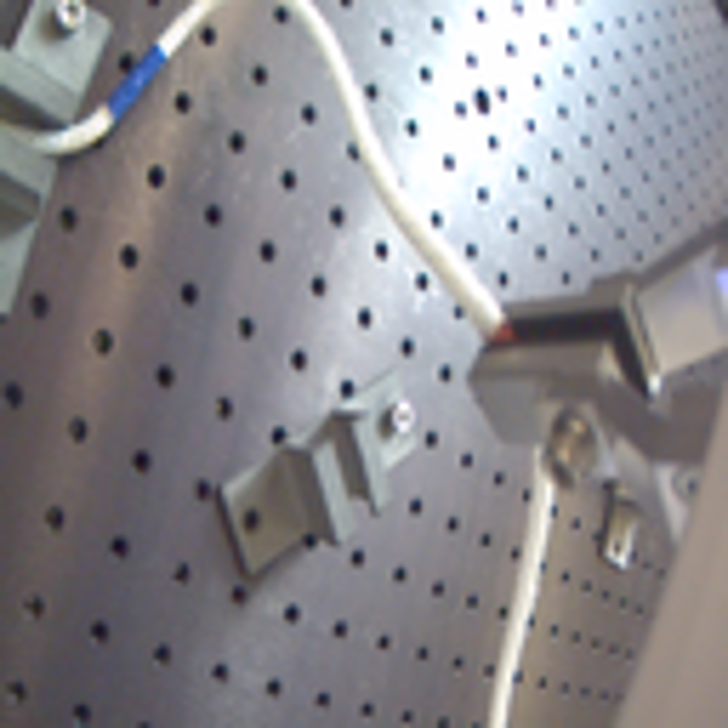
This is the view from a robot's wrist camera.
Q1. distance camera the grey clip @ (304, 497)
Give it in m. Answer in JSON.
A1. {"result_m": 0.226}

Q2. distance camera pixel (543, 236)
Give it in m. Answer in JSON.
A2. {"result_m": 0.320}

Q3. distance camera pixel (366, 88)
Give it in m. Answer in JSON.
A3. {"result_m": 0.260}

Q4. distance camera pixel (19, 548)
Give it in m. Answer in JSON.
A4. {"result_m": 0.176}

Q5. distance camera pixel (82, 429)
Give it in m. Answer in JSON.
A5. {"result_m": 0.200}

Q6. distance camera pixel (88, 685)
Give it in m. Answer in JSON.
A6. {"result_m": 0.187}

